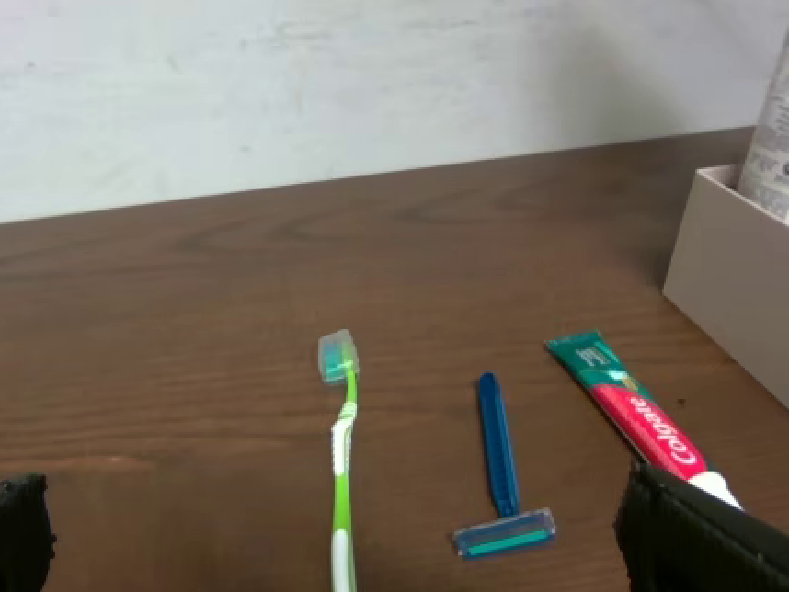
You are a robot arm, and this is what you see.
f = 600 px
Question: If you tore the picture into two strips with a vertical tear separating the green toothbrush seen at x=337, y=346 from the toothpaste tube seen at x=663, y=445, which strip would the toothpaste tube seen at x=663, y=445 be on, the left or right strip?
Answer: Right.

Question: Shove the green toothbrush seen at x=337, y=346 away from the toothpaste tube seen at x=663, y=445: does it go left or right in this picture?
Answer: Left.

